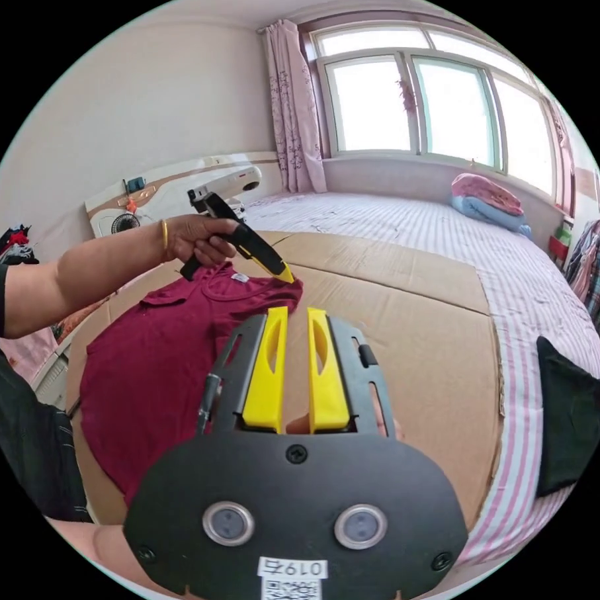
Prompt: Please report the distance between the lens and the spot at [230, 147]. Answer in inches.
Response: 80.4 inches

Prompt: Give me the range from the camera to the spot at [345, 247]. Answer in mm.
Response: 810 millimetres

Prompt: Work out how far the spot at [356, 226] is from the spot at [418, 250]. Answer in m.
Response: 0.551 metres

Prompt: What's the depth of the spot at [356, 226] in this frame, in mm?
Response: 1198 millimetres

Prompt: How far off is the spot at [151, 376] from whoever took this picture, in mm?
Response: 365 millimetres

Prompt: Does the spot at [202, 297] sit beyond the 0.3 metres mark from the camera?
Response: yes

